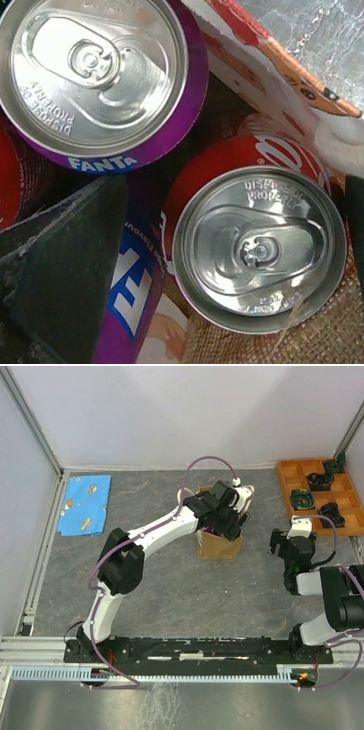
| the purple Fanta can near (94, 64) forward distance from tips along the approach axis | 0.005 m |
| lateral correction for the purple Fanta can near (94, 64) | Left |
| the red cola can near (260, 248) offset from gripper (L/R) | 0.008 m to the right |
